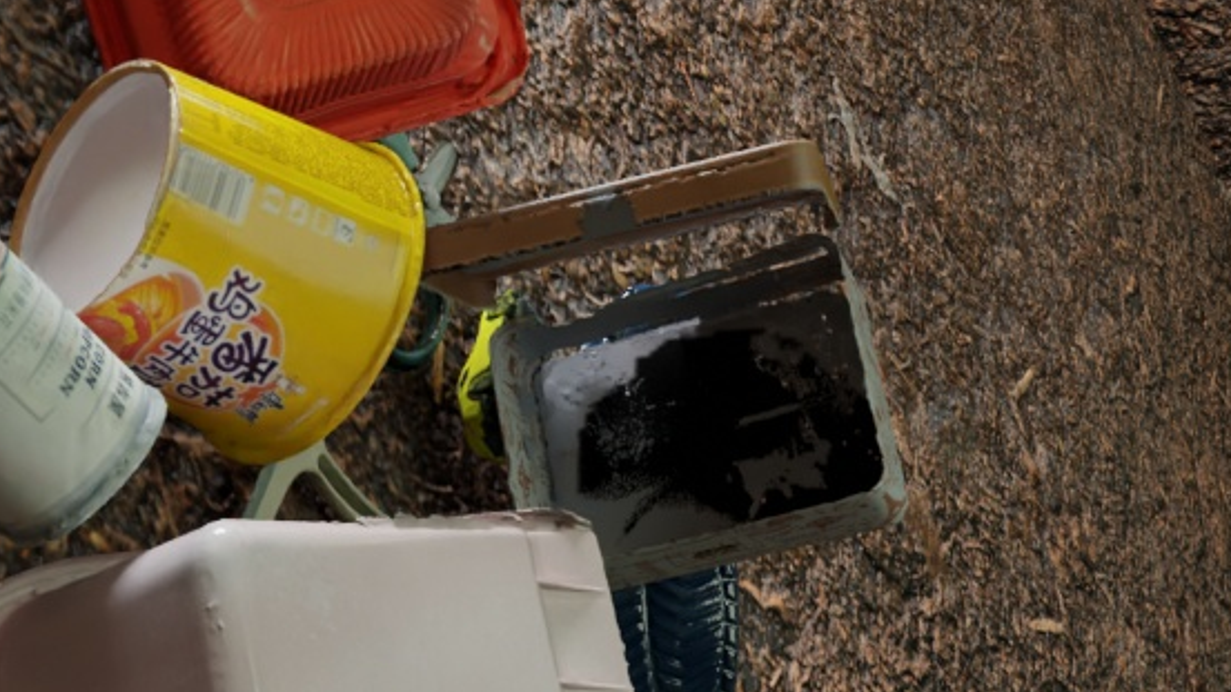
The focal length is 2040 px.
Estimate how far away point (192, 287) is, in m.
0.727
